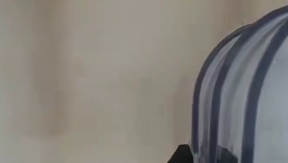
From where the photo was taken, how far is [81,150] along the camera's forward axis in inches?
7.80

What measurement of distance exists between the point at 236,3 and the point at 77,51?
0.403ft

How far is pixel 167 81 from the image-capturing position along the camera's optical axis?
0.661ft

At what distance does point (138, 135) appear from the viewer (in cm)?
20.0

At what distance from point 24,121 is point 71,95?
37 millimetres

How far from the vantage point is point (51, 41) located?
7.82 inches

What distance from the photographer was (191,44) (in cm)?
20.3

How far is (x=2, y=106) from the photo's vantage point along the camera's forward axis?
196mm

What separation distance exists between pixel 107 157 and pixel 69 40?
8.7cm

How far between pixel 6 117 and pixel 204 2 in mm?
163

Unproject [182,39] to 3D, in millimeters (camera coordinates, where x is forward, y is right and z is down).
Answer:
(203, 29, -31)

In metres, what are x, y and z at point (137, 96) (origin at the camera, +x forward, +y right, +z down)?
(0.200, -0.004, 0.012)

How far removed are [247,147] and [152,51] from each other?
10.5 cm

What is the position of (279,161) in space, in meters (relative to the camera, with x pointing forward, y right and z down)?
(0.200, 0.109, 0.064)

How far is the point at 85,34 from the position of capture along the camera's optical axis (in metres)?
0.20

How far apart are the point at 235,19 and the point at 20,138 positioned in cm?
17.9

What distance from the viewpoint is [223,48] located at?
203 millimetres

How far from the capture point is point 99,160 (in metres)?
0.20
